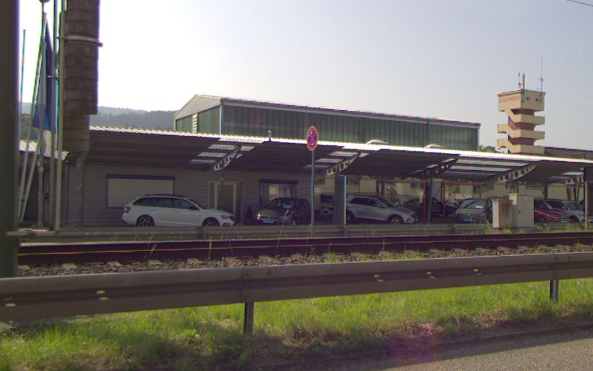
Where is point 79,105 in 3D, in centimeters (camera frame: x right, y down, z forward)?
(-234, -83, 704)

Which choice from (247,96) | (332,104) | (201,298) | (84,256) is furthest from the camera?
(332,104)

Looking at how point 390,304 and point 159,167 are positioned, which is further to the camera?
point 159,167

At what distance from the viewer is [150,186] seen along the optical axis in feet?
98.1

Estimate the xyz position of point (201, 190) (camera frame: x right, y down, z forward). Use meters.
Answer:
(-4.59, 0.24, 31.18)

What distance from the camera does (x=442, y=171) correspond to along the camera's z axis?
3743 cm

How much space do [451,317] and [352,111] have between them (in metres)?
44.6

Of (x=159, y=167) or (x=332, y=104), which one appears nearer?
(x=159, y=167)

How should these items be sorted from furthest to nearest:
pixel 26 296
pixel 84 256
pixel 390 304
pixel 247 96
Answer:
pixel 247 96 > pixel 84 256 > pixel 390 304 > pixel 26 296

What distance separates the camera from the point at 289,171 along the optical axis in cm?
3338

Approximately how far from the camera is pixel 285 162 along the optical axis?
1279 inches

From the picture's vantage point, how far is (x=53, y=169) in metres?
7.05

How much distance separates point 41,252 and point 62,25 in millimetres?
3773

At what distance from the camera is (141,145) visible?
1080 inches

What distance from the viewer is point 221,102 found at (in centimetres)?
4541

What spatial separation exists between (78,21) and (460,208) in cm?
2952

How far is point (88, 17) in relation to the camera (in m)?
7.17

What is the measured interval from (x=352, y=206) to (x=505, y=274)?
25221 millimetres

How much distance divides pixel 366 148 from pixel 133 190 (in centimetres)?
1112

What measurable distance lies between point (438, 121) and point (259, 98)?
16.9 m

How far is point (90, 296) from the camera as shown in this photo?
5.05 m

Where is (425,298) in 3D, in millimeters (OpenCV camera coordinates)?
(1478, 1246, 7314)

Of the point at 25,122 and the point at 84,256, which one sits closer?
the point at 84,256
